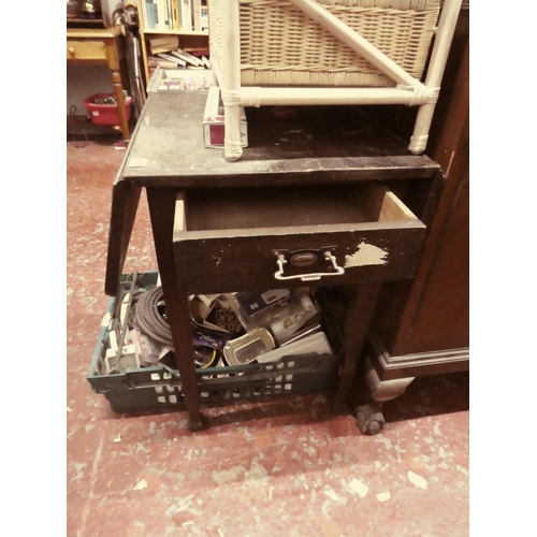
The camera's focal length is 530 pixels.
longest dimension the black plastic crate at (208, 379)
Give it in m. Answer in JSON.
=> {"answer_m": 0.578}
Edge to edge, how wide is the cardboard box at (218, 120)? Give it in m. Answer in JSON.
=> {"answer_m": 0.080}
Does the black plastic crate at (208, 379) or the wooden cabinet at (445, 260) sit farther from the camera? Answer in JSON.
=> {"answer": "black plastic crate"}
